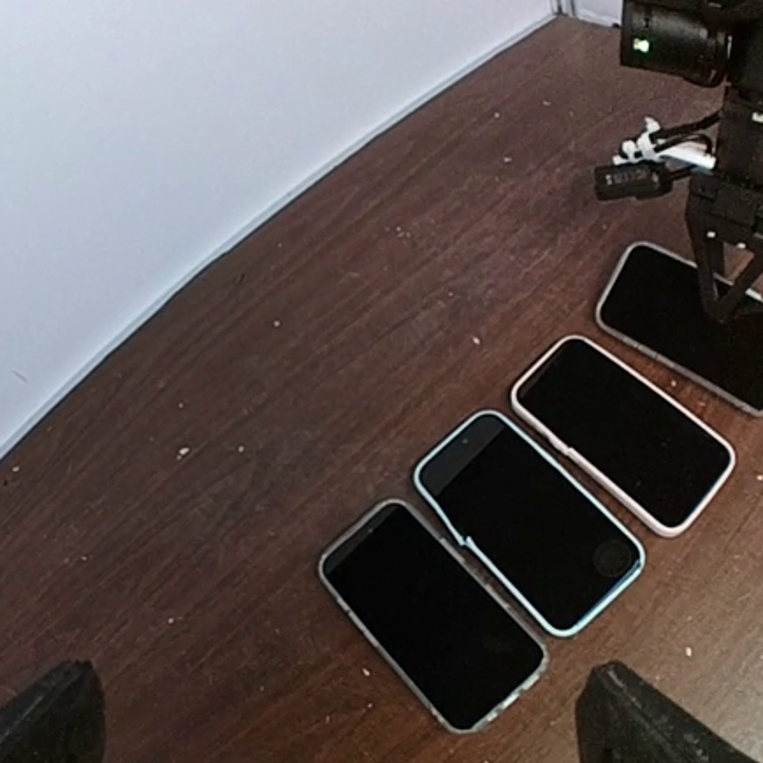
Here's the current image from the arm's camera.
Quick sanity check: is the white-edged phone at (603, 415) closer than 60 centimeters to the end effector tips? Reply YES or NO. YES
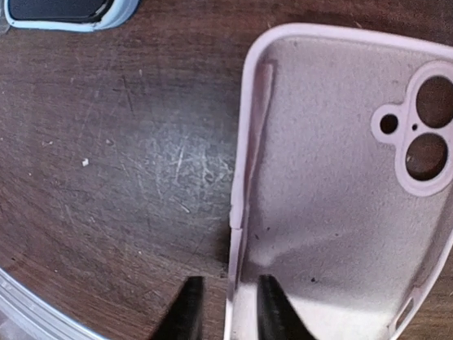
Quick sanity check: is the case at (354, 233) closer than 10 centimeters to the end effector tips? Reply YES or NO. YES
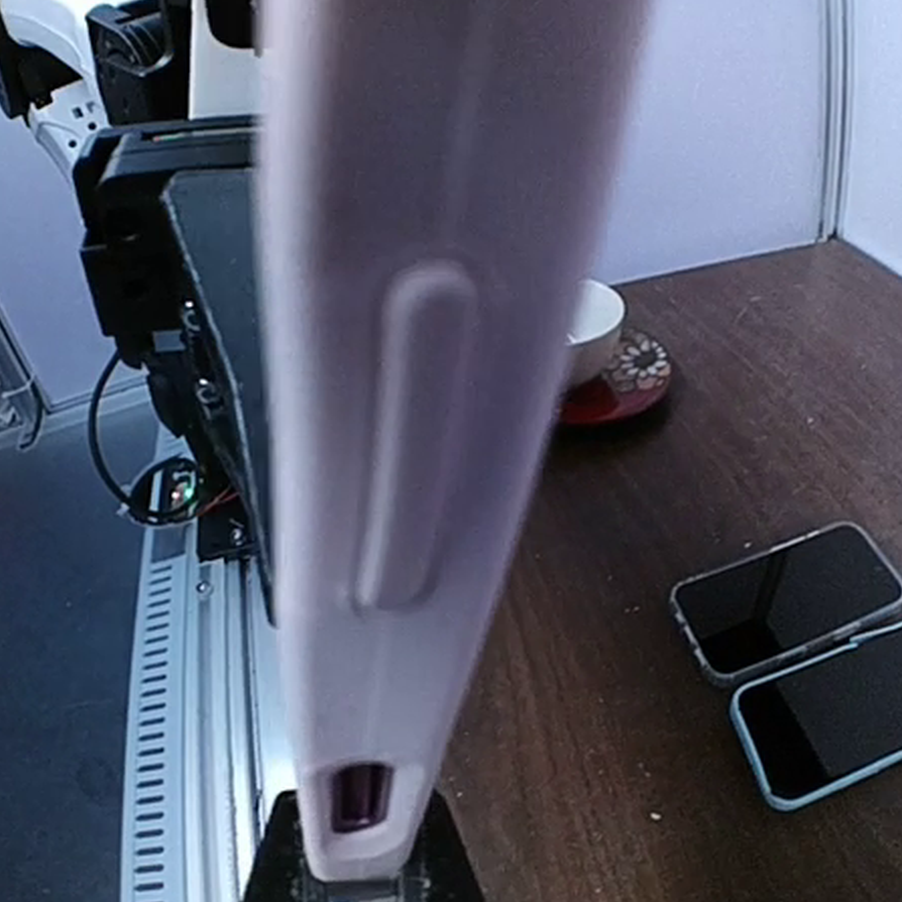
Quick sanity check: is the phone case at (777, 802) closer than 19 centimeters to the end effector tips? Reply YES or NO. NO
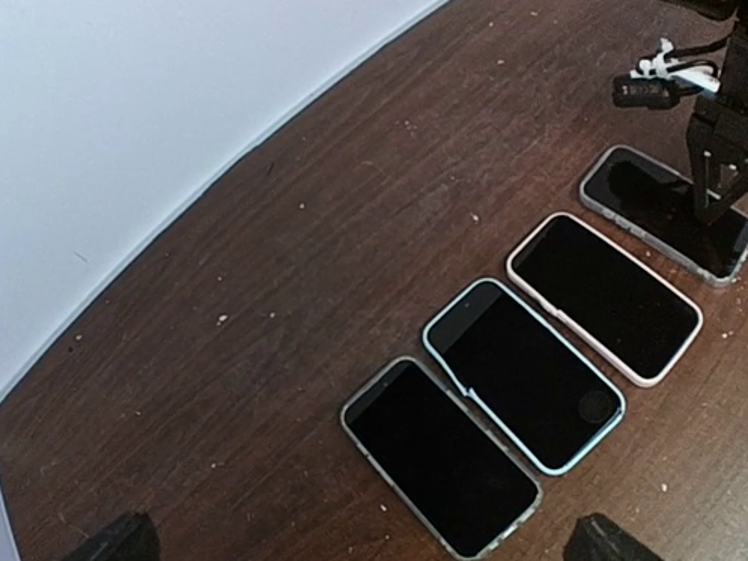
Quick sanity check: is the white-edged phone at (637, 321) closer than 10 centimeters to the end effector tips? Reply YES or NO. NO
